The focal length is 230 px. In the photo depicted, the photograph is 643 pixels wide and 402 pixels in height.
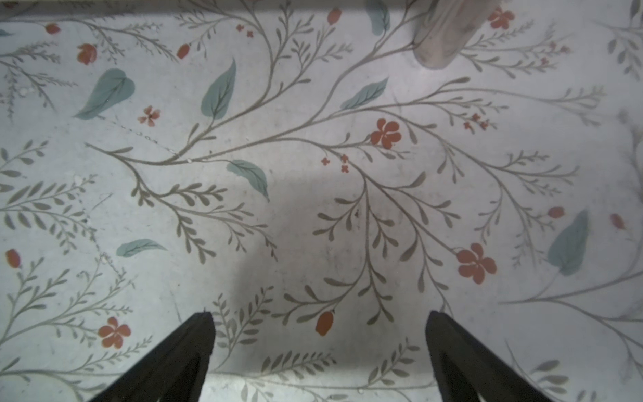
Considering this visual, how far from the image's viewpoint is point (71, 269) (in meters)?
0.12

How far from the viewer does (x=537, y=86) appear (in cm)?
12.7

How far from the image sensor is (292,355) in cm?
11.4

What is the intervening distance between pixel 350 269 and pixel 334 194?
3.7cm

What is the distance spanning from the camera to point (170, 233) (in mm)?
117

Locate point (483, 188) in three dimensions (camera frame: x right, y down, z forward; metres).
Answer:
(0.085, -0.006, 0.121)

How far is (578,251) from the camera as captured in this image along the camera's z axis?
0.12 m

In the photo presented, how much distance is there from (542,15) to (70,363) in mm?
302

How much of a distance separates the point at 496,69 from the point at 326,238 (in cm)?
12.8

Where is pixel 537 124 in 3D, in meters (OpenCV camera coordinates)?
(0.117, -0.039, 0.125)

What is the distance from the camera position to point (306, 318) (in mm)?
115

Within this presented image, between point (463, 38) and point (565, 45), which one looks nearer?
point (463, 38)

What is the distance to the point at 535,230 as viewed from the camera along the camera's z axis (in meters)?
0.12

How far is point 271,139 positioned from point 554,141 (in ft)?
0.50

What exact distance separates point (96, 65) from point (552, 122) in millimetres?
251

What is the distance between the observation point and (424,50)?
12.1 centimetres

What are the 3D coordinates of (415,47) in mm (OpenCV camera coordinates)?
(52, -79, 126)

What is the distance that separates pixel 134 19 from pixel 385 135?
0.502ft

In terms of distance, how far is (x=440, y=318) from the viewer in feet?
0.29
